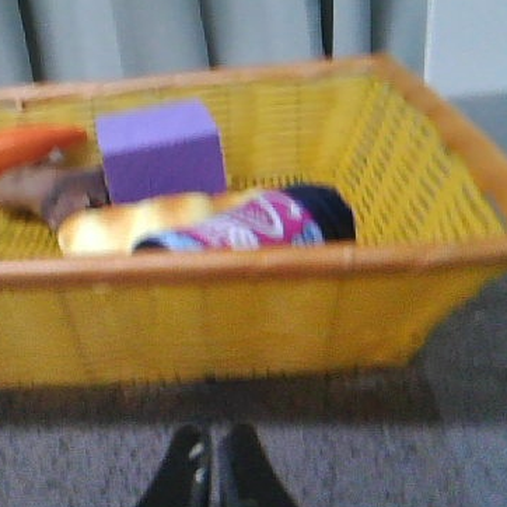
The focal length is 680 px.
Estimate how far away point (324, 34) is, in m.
0.620
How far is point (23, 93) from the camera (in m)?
0.451
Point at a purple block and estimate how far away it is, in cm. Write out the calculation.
Location: (158, 150)
Edges: (103, 163), (219, 143)
Apparent span = √((219 − 103)² + (163 − 143)²) = 118 px
Physical span ≈ 5.7 cm
Distance from the camera = focal length × physical span ÷ apparent span = 680 × 5.7 ÷ 118 = 32.8 cm
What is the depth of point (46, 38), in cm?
62.9
